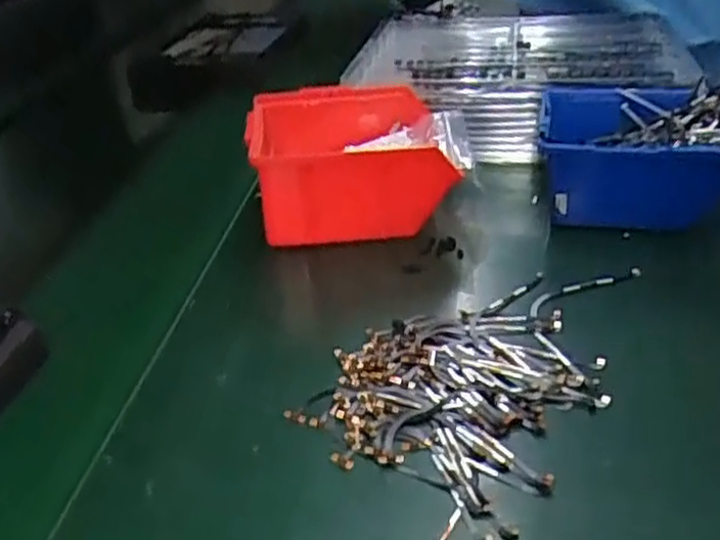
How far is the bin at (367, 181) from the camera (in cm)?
52.9
